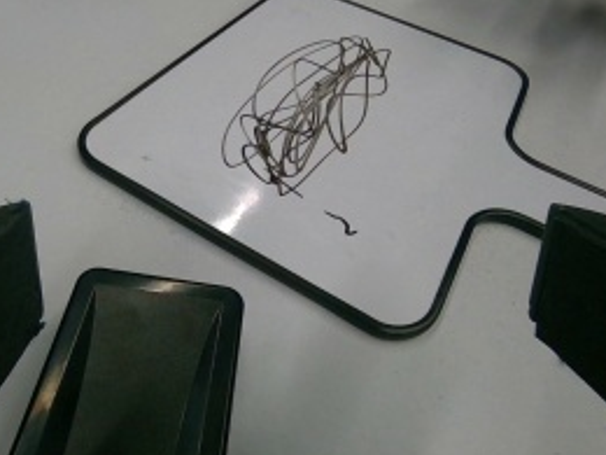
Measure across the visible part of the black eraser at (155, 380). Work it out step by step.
True size: about 4.8 cm
Endpoints: (44, 365), (234, 391)
Size in the image = sqrt((234 - 44)^2 + (391 - 365)^2) = 192 px
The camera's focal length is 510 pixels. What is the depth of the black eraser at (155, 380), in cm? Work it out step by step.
Depth = focal length * true size / size in the image = 510 * 4.8 / 192 = 12.8 cm
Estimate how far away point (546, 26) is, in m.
0.334
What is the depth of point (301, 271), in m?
0.182
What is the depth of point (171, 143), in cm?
22.3
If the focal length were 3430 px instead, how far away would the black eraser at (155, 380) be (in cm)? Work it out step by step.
Depth = focal length * true size / size in the image = 3430 * 4.8 / 192 = 85.8 cm
